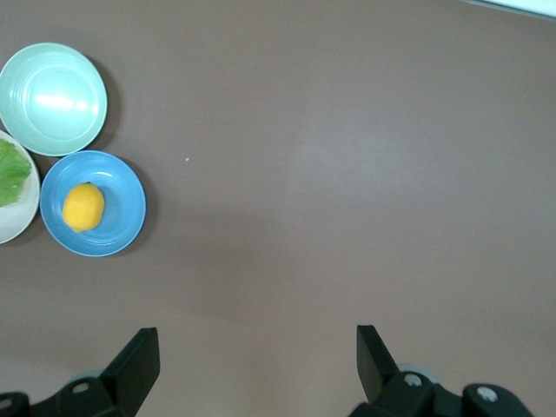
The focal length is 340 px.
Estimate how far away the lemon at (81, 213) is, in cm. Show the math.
Physical size ≈ 8.9 cm
Edge pixels: (73, 230), (95, 185)
Size in the image = sqrt((95 - 73)^2 + (230 - 185)^2) = 50 px
Distance from the camera = focal length * physical size / size in the image = 340 * 8.9 / 50 = 60.5 cm
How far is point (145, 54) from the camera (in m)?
0.619
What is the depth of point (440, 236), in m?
0.644
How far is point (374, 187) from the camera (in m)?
0.636
